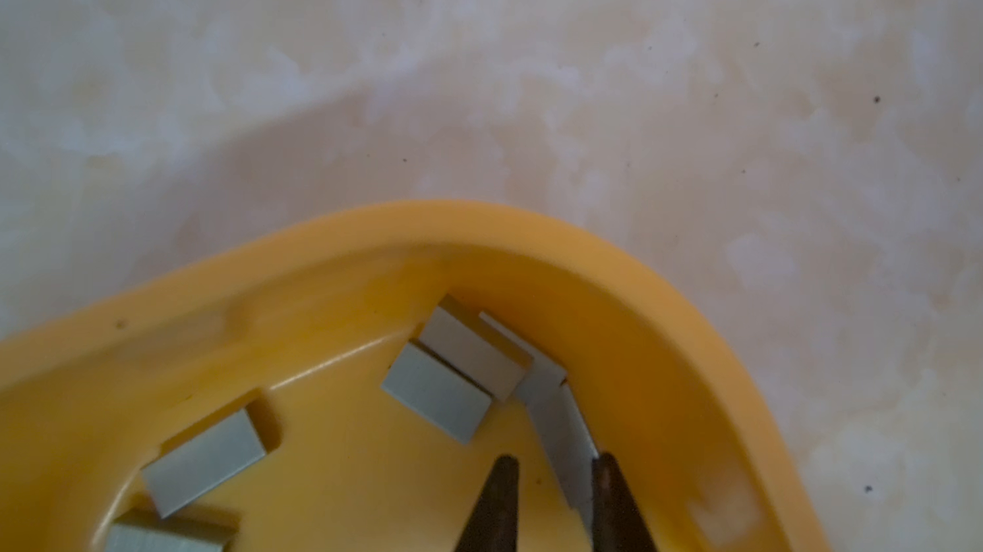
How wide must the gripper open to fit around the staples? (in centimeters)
About 1.4 centimeters.
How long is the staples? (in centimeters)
2.5 centimeters.
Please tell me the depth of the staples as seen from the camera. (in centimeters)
11.0 centimeters from the camera.
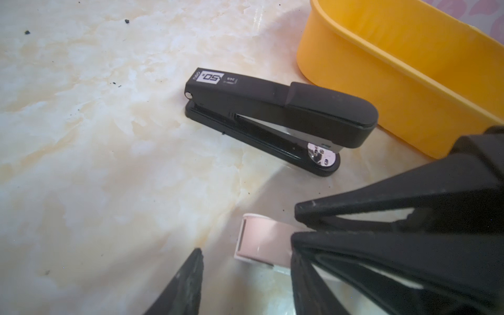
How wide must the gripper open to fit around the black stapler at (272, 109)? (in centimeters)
About 5.6 centimeters.
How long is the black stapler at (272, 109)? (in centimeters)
14.0 centimeters.
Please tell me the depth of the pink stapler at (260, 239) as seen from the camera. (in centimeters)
10.5 centimeters from the camera.
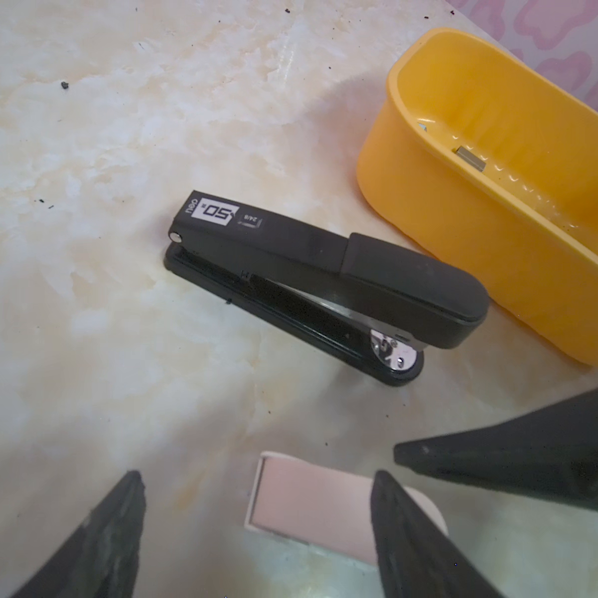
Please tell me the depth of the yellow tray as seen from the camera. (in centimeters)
20.9 centimeters from the camera.
